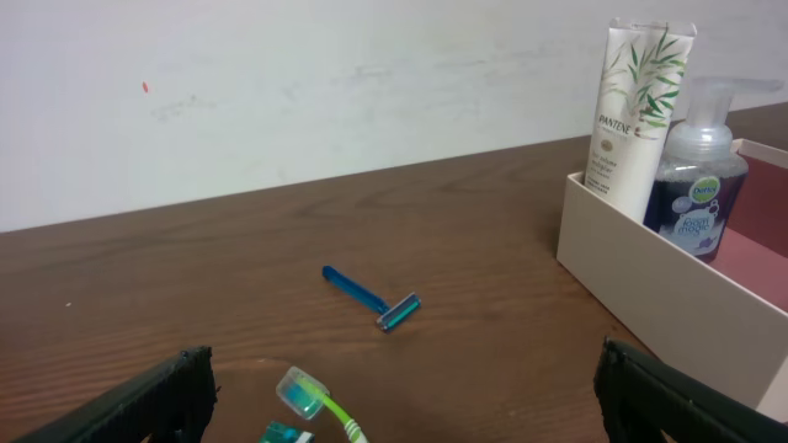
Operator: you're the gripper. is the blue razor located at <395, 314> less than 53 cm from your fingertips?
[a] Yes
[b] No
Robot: [a]
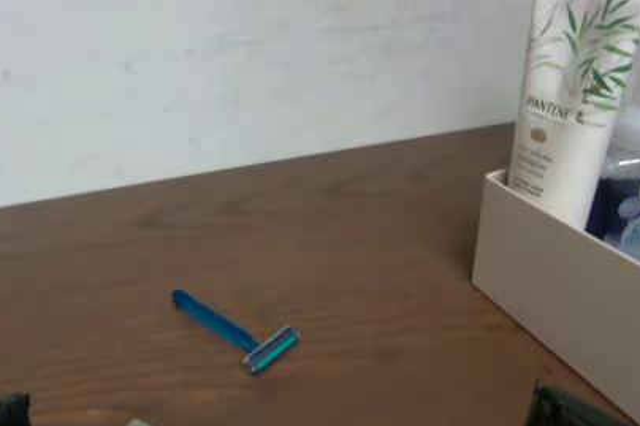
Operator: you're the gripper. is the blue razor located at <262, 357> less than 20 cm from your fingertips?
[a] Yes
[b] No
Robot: [b]
